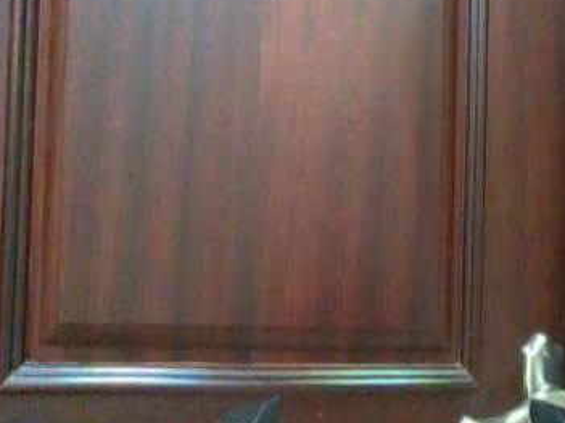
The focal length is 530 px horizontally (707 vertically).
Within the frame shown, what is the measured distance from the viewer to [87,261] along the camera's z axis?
51.4 cm

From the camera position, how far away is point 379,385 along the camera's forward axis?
49.3 centimetres

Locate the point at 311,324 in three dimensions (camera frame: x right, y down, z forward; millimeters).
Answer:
(29, 81, 506)

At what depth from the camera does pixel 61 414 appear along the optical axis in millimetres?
498

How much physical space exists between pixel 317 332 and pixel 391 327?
73 mm

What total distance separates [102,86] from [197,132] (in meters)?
0.090

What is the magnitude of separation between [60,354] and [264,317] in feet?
0.589

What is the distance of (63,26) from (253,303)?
25.6 centimetres

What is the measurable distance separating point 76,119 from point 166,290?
141 mm

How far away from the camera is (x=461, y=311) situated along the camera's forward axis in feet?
1.652

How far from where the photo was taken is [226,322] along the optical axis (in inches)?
19.99

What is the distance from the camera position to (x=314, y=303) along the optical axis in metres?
0.508

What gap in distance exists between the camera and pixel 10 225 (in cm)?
51.4

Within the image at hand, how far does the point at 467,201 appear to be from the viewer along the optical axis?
1.675ft

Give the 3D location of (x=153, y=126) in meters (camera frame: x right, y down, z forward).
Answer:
(-0.116, -0.059, 0.522)

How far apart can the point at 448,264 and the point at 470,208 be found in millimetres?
49

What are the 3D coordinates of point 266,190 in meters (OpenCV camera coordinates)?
(-0.013, -0.015, 0.516)

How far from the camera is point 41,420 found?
0.499 metres
